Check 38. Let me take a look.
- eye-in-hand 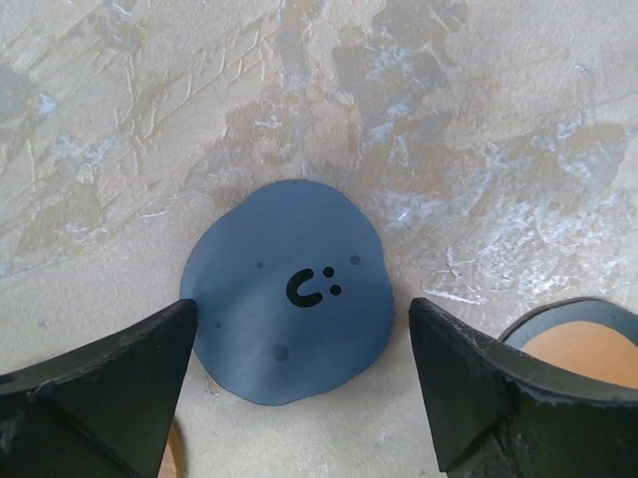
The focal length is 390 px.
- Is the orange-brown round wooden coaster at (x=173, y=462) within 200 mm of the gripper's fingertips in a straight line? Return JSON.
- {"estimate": true}
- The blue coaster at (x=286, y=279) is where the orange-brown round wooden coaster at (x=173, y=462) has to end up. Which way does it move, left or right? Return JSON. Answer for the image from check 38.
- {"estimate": "right"}
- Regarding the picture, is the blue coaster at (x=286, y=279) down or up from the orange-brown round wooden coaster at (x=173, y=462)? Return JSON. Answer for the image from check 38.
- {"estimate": "up"}
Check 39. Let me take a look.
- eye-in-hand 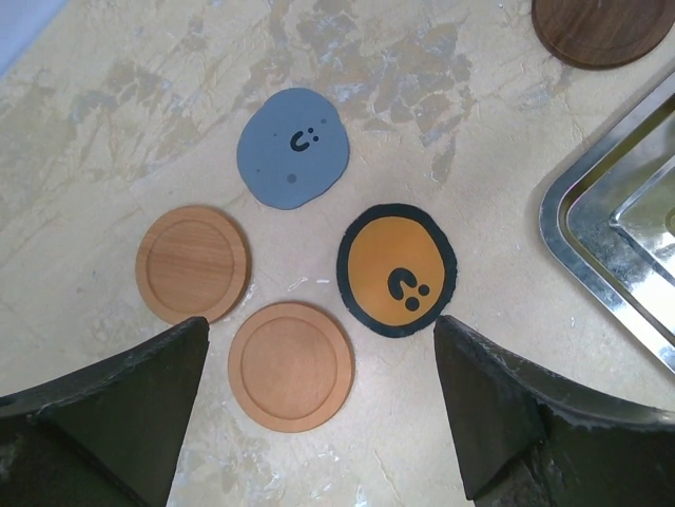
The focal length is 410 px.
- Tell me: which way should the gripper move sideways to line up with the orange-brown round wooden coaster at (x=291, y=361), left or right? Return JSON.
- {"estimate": "left"}
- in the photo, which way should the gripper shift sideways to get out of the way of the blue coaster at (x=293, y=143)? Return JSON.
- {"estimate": "right"}
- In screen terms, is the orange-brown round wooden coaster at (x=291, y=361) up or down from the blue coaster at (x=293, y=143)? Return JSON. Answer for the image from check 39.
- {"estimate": "down"}
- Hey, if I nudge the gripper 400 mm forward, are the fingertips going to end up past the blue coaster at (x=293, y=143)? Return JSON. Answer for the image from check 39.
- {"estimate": true}
